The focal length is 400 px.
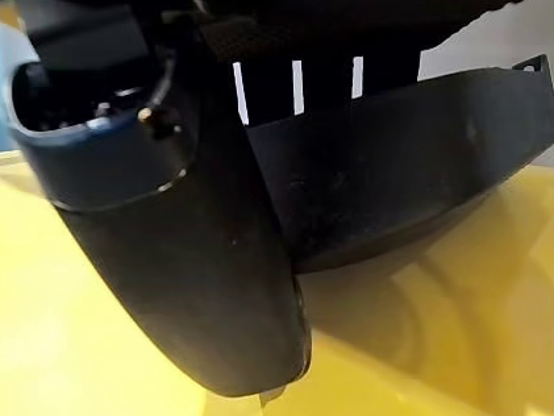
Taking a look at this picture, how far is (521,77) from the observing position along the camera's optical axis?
12.1cm

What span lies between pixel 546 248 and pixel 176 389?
0.174m

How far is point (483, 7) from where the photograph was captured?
2.37 inches

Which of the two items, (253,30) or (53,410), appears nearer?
(253,30)

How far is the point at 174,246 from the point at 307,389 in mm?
82

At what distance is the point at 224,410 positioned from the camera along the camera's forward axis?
0.384 ft

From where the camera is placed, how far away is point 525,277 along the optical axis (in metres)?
0.165

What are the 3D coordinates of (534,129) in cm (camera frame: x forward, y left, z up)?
(12.1, -8.0, 2.4)

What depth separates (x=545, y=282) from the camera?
0.161 metres

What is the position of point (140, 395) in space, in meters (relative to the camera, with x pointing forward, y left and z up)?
(0.124, 0.042, -0.057)

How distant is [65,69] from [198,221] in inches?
1.09

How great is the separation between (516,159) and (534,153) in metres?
0.017

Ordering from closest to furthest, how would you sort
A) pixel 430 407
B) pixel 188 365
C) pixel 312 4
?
pixel 312 4 → pixel 188 365 → pixel 430 407

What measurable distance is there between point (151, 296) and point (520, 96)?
11.7 centimetres

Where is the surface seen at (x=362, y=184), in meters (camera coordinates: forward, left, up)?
(0.086, -0.019, 0.005)

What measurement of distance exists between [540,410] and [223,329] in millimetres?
93

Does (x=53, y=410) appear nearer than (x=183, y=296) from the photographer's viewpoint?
No

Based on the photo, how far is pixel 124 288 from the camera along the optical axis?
0.067 meters

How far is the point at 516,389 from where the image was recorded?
0.111m

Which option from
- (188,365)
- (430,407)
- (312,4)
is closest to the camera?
(312,4)

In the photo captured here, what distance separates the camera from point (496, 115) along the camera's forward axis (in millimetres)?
104

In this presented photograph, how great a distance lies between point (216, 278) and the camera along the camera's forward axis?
0.066 meters

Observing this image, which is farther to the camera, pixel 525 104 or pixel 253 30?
pixel 525 104
